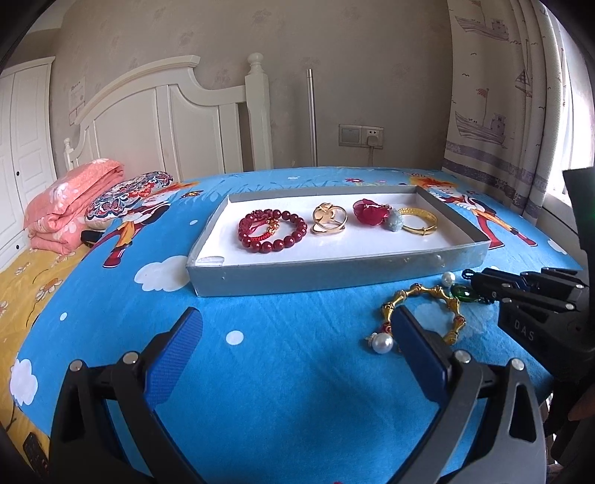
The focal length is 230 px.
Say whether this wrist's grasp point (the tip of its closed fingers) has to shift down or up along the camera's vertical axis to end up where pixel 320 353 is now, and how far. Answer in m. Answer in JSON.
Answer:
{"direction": "down", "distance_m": 0.034}

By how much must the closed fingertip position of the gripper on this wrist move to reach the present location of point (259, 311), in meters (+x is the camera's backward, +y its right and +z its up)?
(-0.037, -0.028, -0.015)

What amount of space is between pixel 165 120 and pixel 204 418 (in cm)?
108.0

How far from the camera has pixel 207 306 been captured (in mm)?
171

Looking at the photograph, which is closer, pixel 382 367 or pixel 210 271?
pixel 382 367

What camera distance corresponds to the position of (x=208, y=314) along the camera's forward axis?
16.4 centimetres

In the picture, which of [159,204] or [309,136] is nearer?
[159,204]

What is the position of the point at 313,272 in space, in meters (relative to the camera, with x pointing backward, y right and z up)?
(-0.170, 0.013, -0.020)

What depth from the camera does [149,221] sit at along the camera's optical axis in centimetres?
32.6

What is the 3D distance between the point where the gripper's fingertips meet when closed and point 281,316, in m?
0.038

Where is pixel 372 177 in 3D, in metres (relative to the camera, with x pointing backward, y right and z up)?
(-0.465, 0.165, 0.146)

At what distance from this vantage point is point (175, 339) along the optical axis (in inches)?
3.14

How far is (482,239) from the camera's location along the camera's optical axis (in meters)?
0.188

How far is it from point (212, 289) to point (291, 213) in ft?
0.521

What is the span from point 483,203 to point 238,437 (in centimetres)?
52.8

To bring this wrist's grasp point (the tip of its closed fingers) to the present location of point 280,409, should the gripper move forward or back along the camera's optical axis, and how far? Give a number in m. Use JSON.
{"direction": "back", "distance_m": 0.029}

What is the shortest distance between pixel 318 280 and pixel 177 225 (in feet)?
0.780

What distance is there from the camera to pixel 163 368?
0.218 feet

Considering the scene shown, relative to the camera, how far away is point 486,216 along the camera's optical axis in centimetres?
29.5

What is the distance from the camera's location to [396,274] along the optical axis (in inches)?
7.09

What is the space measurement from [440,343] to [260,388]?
0.325 ft

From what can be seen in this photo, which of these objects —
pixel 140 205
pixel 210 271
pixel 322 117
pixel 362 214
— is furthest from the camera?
pixel 322 117

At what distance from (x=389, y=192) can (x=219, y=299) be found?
0.276 metres

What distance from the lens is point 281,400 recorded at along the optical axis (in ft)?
0.351

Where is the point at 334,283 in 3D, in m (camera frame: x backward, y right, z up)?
(-0.180, 0.030, -0.031)

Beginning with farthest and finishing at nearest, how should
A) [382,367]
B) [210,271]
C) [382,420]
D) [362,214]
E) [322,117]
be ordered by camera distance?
[322,117] → [362,214] → [210,271] → [382,367] → [382,420]

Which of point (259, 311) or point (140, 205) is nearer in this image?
point (259, 311)
